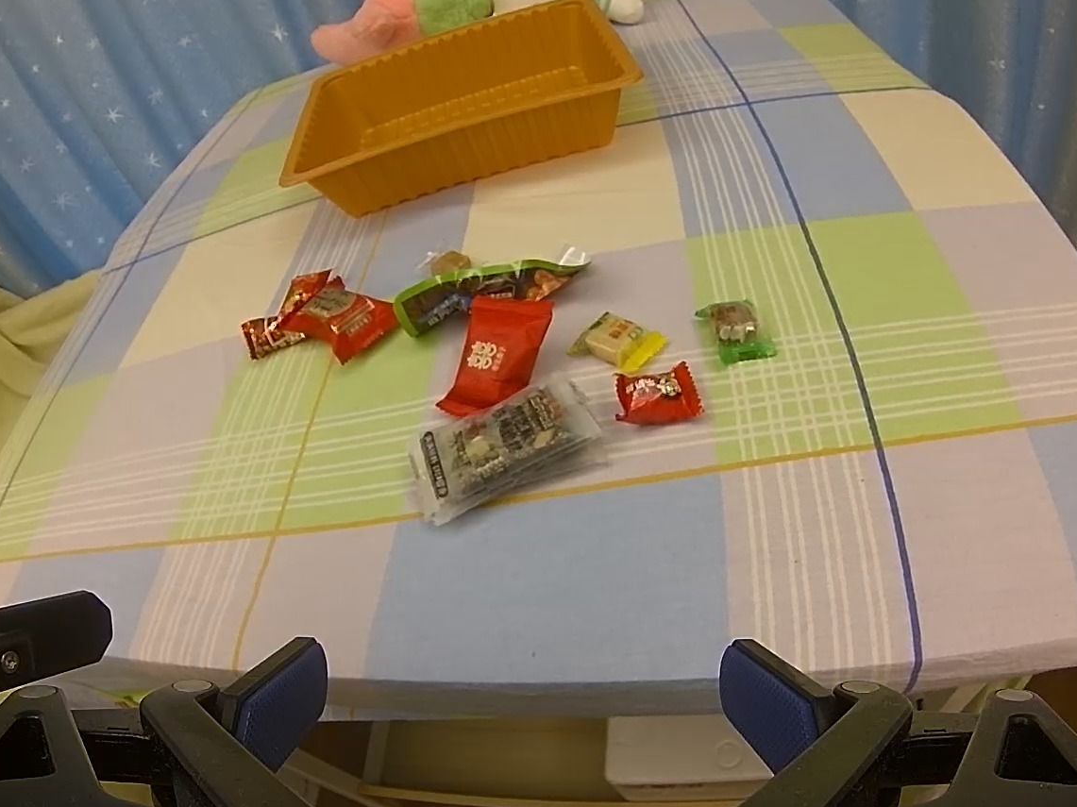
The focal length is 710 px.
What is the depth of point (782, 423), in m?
0.31
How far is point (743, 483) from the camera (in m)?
0.29
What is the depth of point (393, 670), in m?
0.29
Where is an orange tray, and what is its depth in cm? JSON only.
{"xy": [513, 62], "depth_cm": 57.7}
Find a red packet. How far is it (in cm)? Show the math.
Location: (507, 330)
Endpoints: (463, 344), (533, 368)
Size in the image = sqrt((533 - 463)**2 + (368 - 344)**2) = 74 px
Real size ~ 3.7 cm
Depth = focal length * real size / size in the image = 710 * 3.7 / 74 = 35.5 cm
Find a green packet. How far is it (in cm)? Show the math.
Location: (423, 305)
Endpoints: (395, 314), (587, 257)
Size in the image = sqrt((587 - 395)**2 + (314 - 257)**2) = 200 px
Real size ~ 11.0 cm
Depth = focal length * real size / size in the image = 710 * 11.0 / 200 = 39.0 cm
